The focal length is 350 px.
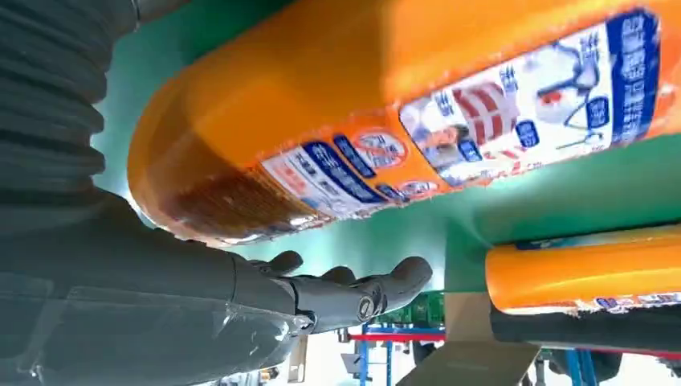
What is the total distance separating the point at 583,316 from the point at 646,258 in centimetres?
18.5

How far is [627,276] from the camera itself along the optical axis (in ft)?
0.987

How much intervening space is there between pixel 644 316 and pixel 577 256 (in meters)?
0.189

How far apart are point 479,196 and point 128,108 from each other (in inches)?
10.44

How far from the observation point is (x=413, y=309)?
267.5cm

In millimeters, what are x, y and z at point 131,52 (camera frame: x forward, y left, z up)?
(176, 107, 73)

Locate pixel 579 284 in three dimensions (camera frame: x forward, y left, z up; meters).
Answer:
(0.326, -0.227, -0.084)

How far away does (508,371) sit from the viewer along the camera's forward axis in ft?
2.003

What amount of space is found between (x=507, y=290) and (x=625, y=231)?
12.1 cm

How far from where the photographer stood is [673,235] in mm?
293

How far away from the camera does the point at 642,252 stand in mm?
298

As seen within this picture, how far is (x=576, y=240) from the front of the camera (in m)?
0.344

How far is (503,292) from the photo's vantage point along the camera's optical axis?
373 mm

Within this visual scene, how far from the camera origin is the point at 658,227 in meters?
0.308

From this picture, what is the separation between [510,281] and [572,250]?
0.221ft

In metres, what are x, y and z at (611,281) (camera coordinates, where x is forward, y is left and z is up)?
(0.309, -0.245, -0.077)

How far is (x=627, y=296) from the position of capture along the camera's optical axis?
30.7cm
